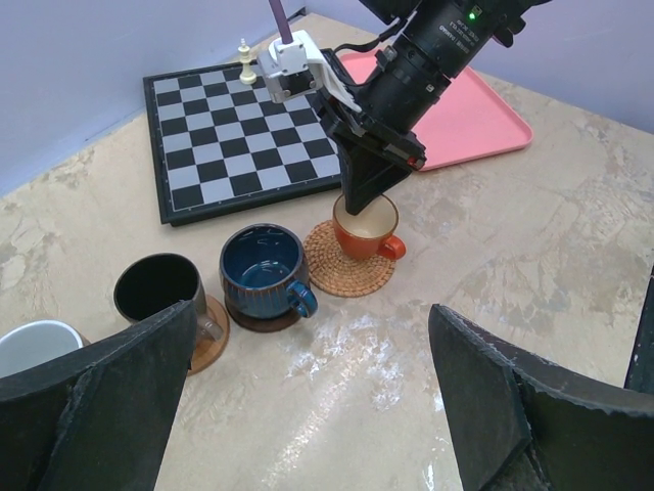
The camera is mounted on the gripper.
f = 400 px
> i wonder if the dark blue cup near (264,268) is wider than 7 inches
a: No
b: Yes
a
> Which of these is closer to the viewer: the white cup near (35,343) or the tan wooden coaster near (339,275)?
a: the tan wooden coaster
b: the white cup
b
